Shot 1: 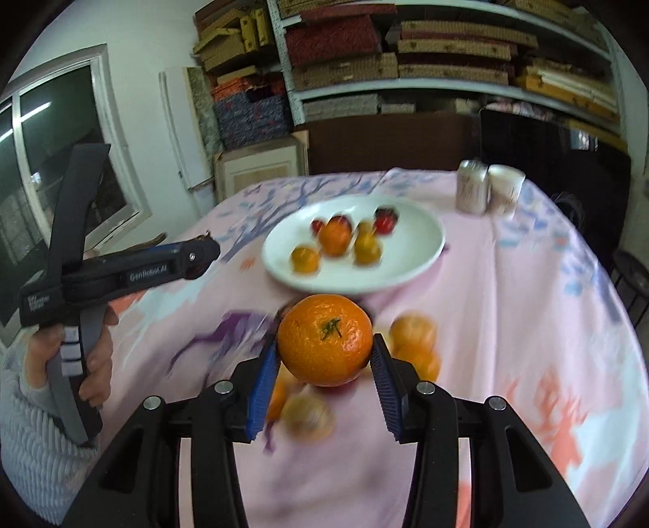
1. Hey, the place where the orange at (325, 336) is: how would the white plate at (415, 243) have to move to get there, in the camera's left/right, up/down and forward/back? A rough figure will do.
13 centimeters to the left, 7 centimeters down, 24 centimeters back.
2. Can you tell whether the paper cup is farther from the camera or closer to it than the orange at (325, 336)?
Farther.
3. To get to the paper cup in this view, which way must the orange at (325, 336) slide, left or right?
Right.
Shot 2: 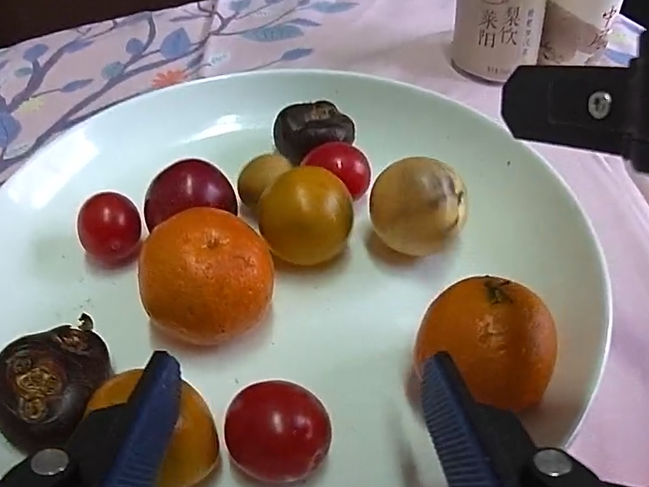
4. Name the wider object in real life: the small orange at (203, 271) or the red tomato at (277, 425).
The small orange.
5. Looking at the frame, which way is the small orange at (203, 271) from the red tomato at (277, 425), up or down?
Up.
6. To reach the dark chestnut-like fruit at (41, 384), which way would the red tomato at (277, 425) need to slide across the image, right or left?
Left.
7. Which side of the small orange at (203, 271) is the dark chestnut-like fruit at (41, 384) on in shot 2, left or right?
Left.
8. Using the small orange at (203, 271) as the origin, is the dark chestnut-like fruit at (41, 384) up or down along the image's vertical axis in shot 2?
Down.
